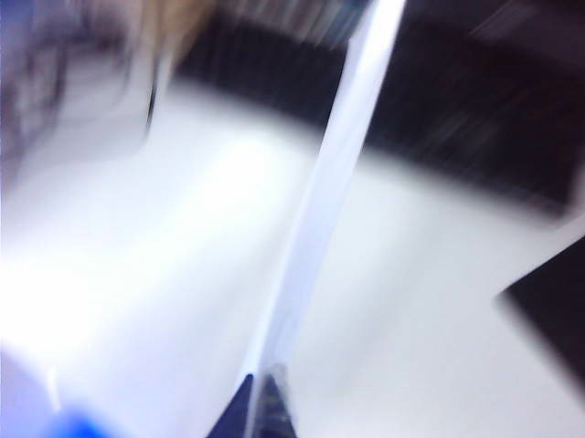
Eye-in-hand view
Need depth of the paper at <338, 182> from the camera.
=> 41.2 centimetres
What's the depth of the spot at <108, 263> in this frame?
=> 38.5 centimetres
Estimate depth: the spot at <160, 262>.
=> 38.3 centimetres
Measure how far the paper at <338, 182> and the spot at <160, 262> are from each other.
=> 18.6 centimetres
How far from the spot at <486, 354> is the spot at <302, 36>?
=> 35.9 centimetres
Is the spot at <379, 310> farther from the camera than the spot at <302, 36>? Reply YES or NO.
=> NO
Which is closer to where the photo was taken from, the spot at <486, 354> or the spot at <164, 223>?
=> the spot at <486, 354>
